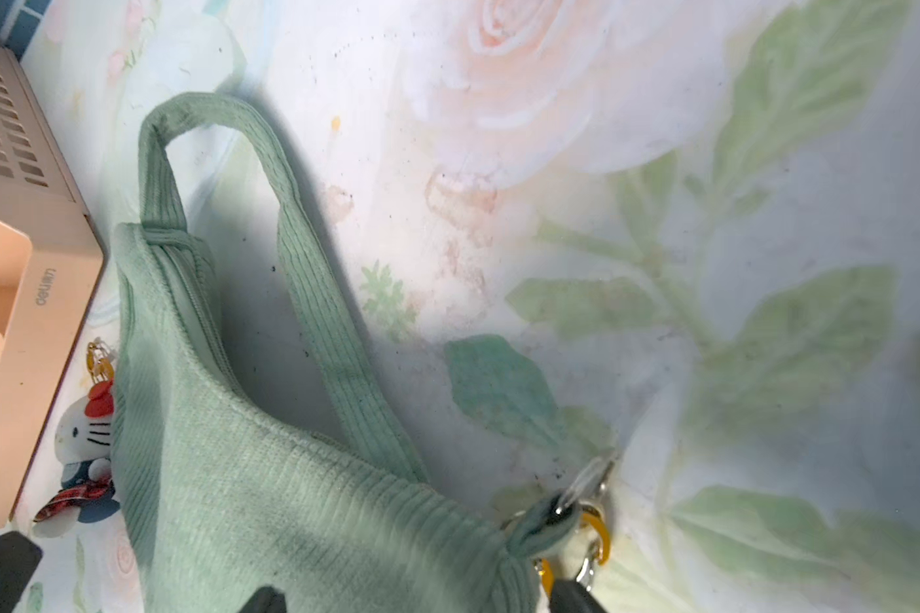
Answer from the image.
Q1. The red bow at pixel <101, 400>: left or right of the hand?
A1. Left.

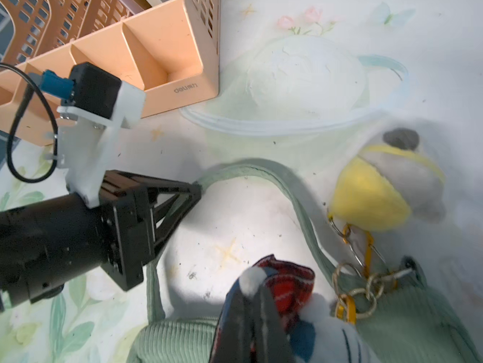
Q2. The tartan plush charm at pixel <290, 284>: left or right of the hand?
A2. Right.

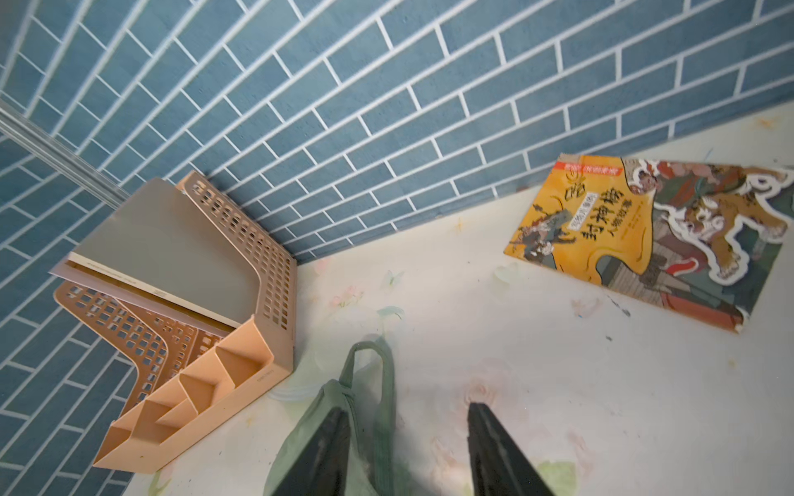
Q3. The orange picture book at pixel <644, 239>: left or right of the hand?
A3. Right.

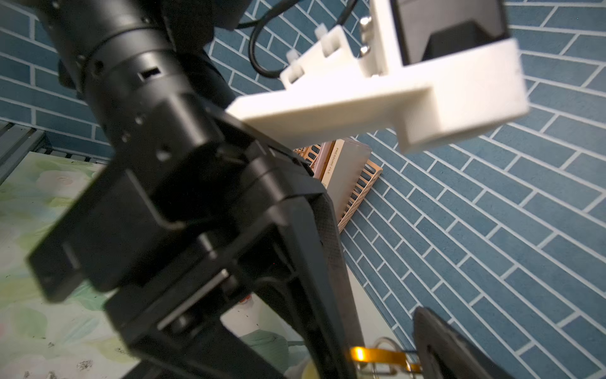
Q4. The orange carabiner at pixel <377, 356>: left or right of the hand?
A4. Right.

